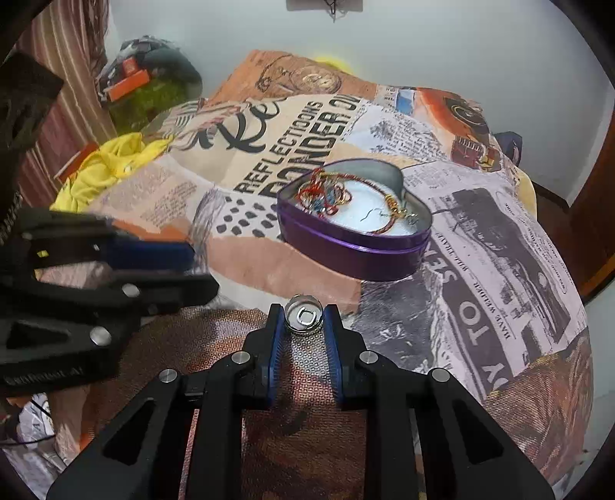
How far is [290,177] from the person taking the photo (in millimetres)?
224

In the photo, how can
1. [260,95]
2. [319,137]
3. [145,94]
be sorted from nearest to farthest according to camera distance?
[319,137] → [260,95] → [145,94]

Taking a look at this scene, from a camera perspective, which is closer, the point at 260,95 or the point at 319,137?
the point at 319,137

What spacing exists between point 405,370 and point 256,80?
64.9 cm

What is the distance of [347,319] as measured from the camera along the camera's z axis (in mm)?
126

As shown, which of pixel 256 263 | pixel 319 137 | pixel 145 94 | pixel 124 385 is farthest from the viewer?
pixel 145 94

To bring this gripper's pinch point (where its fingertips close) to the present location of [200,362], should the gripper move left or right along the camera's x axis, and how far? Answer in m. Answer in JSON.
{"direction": "left", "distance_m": 0.054}

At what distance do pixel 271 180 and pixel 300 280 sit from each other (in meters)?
0.118

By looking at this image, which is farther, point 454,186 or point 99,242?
point 454,186

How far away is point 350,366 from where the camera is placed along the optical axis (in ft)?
0.245

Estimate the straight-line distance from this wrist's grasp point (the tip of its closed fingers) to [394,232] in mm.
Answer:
77

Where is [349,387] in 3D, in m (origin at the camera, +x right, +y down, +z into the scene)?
(0.016, 0.043, 0.068)

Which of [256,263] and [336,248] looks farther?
[256,263]

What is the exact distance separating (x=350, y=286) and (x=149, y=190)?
7.28 inches

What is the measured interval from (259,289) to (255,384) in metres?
0.080

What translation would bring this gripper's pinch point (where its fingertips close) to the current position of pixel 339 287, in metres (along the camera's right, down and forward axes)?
(0.022, -0.017, 0.009)

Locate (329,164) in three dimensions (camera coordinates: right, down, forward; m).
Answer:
(0.023, -0.070, 0.177)

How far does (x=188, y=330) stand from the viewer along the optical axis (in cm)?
11.9

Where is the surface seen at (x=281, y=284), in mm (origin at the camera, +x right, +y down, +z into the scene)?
(-11, 18, 145)

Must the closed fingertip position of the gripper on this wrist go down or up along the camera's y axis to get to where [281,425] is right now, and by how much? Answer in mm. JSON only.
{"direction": "down", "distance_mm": 43}

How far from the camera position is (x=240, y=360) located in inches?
2.97

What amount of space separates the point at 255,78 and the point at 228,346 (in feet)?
2.049

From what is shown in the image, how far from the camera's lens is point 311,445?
0.271 feet

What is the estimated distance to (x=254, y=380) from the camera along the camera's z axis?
70mm

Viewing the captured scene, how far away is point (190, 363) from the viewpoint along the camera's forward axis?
0.108 m

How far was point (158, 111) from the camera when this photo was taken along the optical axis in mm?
1137
